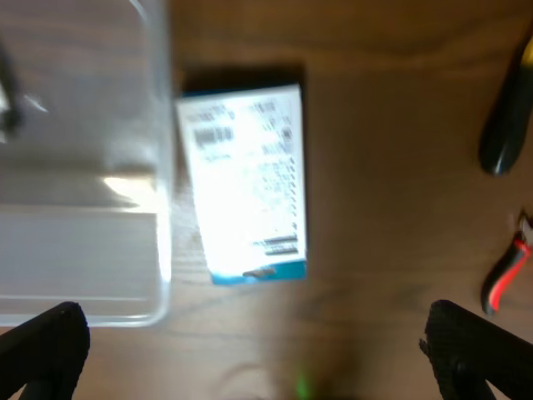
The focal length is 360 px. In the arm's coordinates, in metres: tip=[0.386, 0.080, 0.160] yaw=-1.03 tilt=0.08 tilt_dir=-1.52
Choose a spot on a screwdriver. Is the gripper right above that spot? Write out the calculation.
Screwdriver: pixel (505, 127)
Going straight down, the gripper lands at: (234, 145)
Gap right in the picture: about 0.181 m
Gap up in the picture: about 0.009 m
Picture right, in the arm's axes = (cos(yaw), sin(yaw)) = (cos(-1.03), sin(-1.03)) = (0.515, -0.857)
Picture up, in the arm's axes = (-sin(yaw), cos(yaw)) = (0.857, 0.515)
Move = gap right * picture right + gap up * picture up = 0.181 * (0.515, -0.857) + 0.009 * (0.857, 0.515) = (0.101, -0.150) m
Goal = tip + move = (0.386, 0.080) + (0.101, -0.150) = (0.487, -0.070) m
Length of the move = sqrt(0.101^2 + (-0.150)^2) = 0.181 m
Lined up (within 0.02 m)? 0.181 >= 0.02, so no
